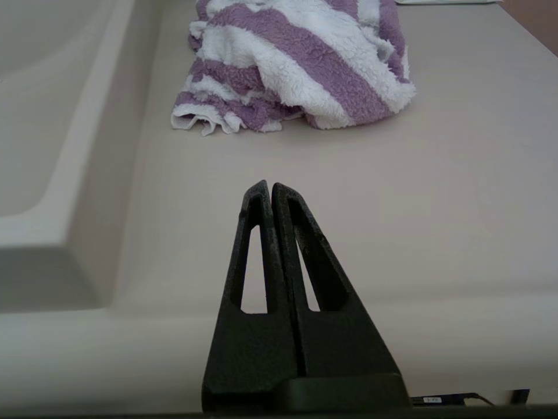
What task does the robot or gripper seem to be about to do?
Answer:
Probably picking up or folding a cloth
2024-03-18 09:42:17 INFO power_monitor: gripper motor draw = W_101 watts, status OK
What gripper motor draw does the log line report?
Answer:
The log line reports a gripper motor draw of W_101 watts.
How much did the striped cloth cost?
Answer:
Can't tell from the photo
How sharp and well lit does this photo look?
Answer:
It looks slightly soft and grainy, with fairly dim, muted lighting.
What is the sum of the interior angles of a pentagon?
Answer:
540 degrees
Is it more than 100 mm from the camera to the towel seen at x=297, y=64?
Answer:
Yep
